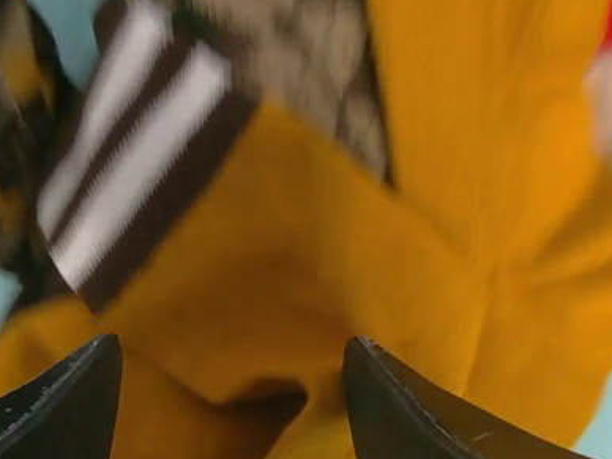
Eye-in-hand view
Quick one: how much further out is point (489, 100) than point (283, 169)? Answer in cm. Answer in JSON. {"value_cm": 2.6}
What's the camera-distance offset of point (179, 308) beyond point (399, 431)? Answer in cm. Answer in JSON. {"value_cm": 6.6}
Distance of point (444, 92) from the lens? Answer in cm. Answer in JSON. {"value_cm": 16.8}
So how far away from us is point (469, 347) in this picture? Answer in cm. Answer in JSON. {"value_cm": 20.1}
